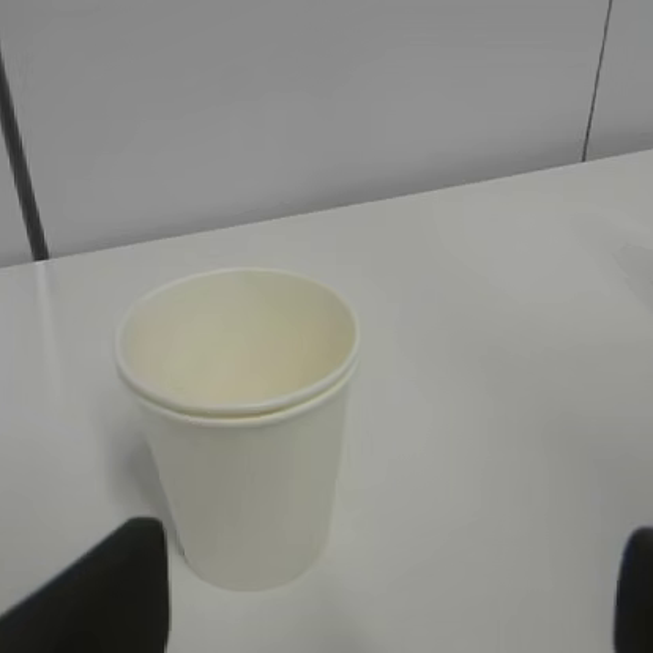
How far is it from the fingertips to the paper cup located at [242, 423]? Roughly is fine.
~9 centimeters
